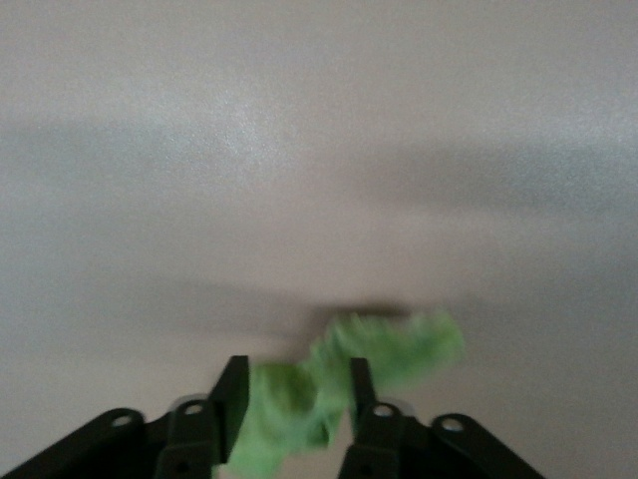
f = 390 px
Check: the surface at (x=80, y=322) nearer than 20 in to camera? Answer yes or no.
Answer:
Yes
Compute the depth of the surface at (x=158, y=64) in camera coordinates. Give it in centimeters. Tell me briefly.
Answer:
The range from the camera to the surface at (x=158, y=64) is 19.8 cm.
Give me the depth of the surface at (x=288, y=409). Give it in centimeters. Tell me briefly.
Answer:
The z-distance from the camera to the surface at (x=288, y=409) is 18.7 cm.
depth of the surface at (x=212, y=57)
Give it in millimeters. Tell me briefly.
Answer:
The depth of the surface at (x=212, y=57) is 195 mm.
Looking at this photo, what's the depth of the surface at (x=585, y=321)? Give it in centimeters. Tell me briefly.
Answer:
The surface at (x=585, y=321) is at a depth of 20.6 cm.
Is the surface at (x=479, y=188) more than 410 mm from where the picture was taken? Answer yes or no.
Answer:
No
